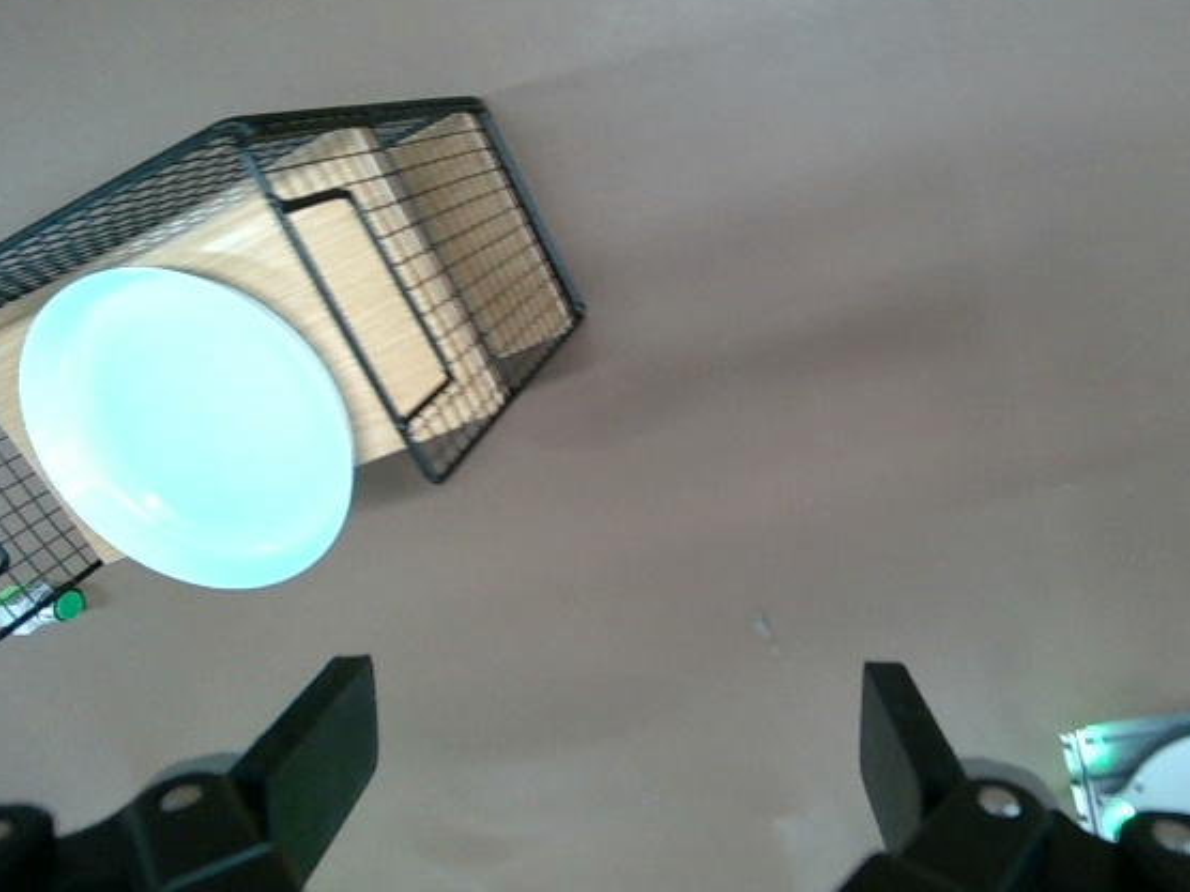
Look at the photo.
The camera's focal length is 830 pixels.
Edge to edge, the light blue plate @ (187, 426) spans 18.7 centimeters.
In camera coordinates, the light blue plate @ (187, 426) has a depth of 45.1 centimeters.
